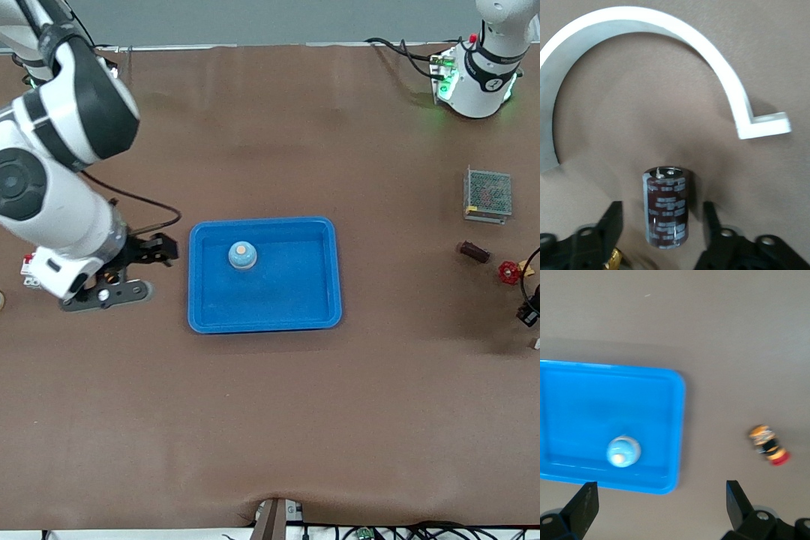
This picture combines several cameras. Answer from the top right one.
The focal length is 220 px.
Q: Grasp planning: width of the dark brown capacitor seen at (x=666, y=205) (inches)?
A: 1.1 inches, roughly.
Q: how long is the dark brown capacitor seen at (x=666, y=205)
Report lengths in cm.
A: Estimated 5.2 centimeters.
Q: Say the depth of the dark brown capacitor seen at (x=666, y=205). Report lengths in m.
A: The camera is 0.133 meters from the dark brown capacitor seen at (x=666, y=205).
